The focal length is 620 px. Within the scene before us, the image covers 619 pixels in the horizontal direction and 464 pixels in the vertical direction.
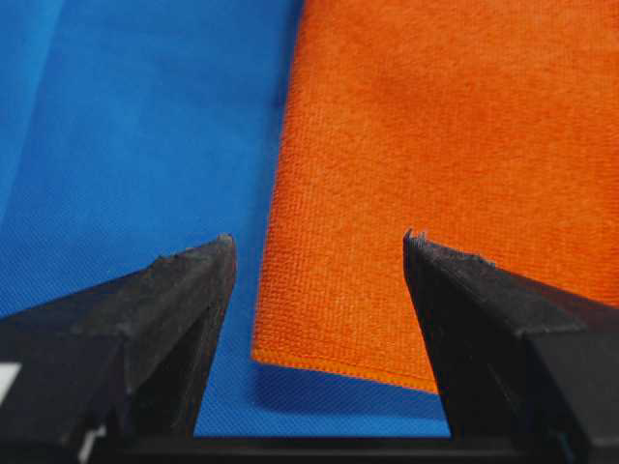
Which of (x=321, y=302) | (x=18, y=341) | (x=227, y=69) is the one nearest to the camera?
(x=18, y=341)

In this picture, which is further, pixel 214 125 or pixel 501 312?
pixel 214 125

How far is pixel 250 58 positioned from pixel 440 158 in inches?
3.62

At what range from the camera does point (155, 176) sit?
24.9cm

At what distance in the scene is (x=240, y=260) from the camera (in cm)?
23.8

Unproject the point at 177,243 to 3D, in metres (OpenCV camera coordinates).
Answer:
(-0.047, 0.006, 0.240)

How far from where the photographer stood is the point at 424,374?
209 mm

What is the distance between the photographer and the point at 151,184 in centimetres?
24.8

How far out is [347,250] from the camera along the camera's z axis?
0.224 metres

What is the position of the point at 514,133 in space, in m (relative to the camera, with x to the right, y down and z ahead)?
(0.085, -0.037, 0.243)

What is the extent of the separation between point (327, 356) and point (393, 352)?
0.075 ft

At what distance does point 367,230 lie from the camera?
0.228m

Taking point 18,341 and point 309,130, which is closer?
point 18,341

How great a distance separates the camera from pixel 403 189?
0.235m

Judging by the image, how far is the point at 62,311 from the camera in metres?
0.090

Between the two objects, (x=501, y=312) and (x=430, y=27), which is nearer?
(x=501, y=312)

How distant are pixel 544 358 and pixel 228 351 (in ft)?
0.536

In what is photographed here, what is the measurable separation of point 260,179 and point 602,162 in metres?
0.134

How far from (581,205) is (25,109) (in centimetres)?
22.9

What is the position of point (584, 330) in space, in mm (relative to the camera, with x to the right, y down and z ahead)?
(39, 14, 84)

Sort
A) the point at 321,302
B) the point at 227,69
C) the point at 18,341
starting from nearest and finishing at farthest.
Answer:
the point at 18,341, the point at 321,302, the point at 227,69

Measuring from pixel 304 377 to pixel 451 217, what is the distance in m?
0.081

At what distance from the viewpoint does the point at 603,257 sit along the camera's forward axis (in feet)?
0.749
